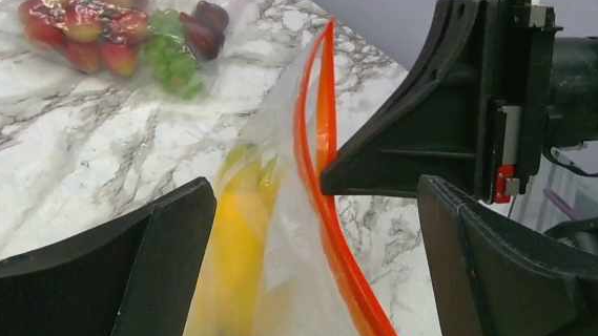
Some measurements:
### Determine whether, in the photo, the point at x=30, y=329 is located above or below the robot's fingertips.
below

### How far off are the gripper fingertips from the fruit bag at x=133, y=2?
42.2 cm

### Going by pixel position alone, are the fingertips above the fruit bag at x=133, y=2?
no

